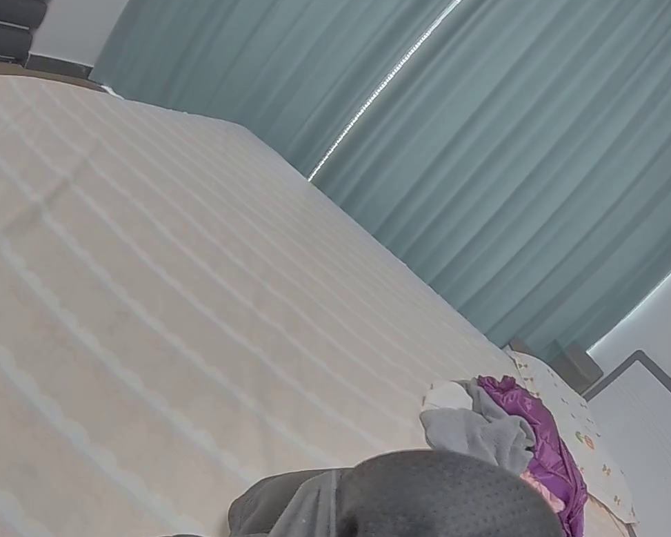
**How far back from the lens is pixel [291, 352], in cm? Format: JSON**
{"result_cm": 48.2}

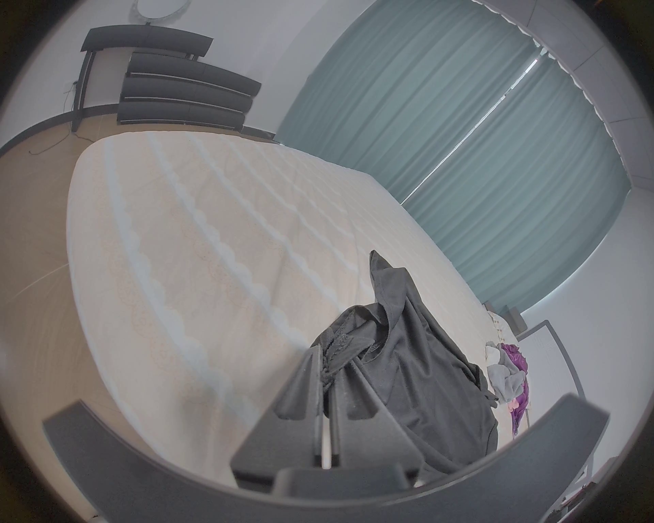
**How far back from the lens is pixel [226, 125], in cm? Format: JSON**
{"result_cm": 131.0}

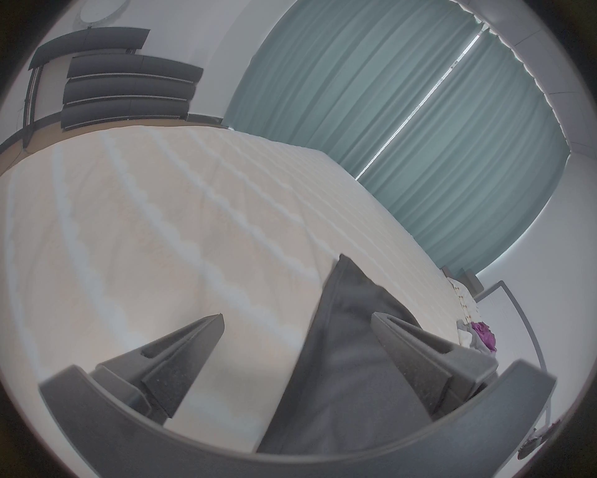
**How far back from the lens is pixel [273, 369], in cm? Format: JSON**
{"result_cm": 9.7}

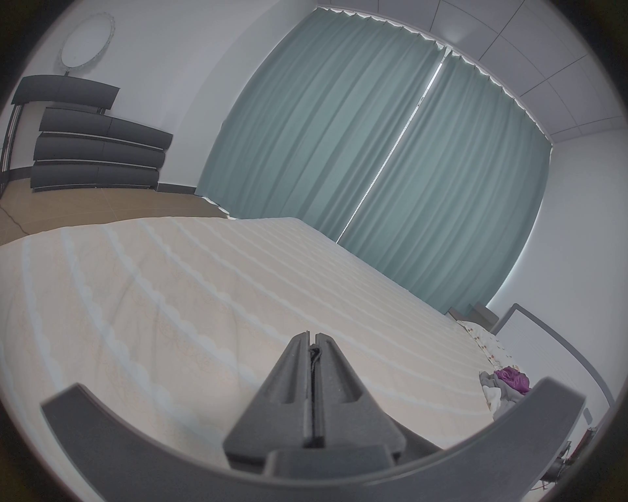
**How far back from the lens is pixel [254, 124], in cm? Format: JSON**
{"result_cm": 134.6}

